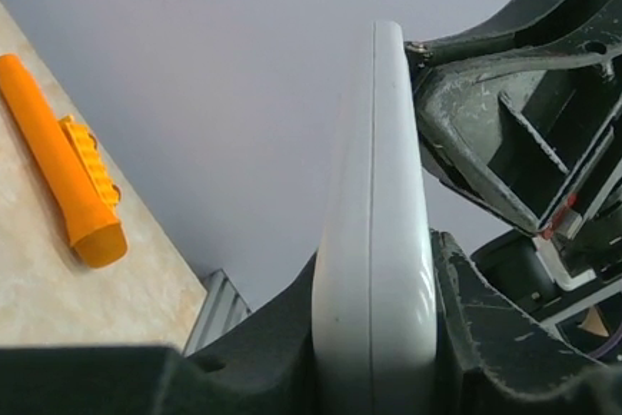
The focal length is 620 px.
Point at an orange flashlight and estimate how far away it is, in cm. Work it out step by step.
Location: (53, 158)
Opposite edges: (27, 70), (113, 261)
Size in pixels = √((113 - 27)² + (261 - 70)²) = 209 px
Real size ≈ 21.6 cm
Distance = focal length × real size / size in pixels = 620 × 21.6 / 209 = 64.1 cm
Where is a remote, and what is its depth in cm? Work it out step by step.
Location: (373, 223)
Opposite edges: (316, 264), (432, 264)
Size in pixels = 432 - 316 = 116 px
Real size ≈ 1.7 cm
Distance = focal length × real size / size in pixels = 620 × 1.7 / 116 = 9.1 cm
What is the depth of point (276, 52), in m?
0.799
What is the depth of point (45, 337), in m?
0.507
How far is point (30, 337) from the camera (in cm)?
49.4
